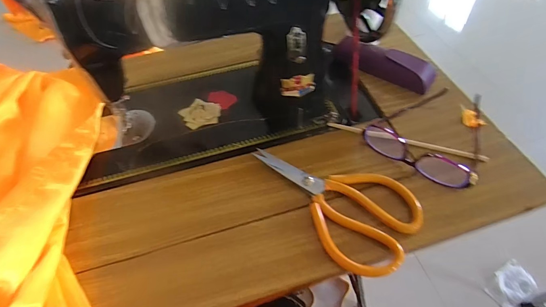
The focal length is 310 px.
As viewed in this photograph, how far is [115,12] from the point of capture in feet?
0.963

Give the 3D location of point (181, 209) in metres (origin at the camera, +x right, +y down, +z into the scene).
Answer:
(-0.103, 0.063, 0.358)

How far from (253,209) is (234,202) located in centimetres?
2.4

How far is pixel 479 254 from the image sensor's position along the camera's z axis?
3.178 feet

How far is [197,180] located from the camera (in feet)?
1.236

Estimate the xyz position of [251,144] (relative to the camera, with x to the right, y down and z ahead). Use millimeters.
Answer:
(-27, -12, 398)

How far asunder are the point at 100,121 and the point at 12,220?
16.7cm

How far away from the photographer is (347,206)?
343mm

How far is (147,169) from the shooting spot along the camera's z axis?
39.0 cm

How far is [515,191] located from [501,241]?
1.260 metres

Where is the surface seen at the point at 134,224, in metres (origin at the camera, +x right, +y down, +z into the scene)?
(-0.153, 0.078, 0.352)

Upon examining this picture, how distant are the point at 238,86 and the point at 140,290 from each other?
1.187 feet

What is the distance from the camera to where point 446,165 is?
1.151 ft

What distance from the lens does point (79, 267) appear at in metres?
0.321

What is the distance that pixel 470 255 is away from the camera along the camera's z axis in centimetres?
98.1

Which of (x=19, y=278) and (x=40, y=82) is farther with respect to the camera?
(x=40, y=82)

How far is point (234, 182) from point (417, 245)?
21.7 centimetres

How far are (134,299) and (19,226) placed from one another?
5.07 inches

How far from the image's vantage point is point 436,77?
1.488 feet

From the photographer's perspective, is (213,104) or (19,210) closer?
(19,210)

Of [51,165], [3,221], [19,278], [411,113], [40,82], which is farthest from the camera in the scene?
[40,82]

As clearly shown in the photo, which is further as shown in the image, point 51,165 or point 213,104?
point 213,104

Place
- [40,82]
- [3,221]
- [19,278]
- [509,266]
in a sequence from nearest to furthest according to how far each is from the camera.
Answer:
[19,278]
[3,221]
[40,82]
[509,266]
